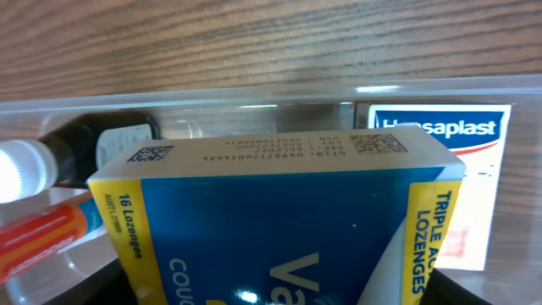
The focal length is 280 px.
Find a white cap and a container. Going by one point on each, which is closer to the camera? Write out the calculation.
White cap: pixel (29, 169), depth ≈ 13.6 cm
Container: pixel (268, 108), depth ≈ 22.1 cm
Depths: 13.6 < 22.1
Answer: white cap
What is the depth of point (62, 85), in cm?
25.0
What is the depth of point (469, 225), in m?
0.171
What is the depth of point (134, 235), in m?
0.063
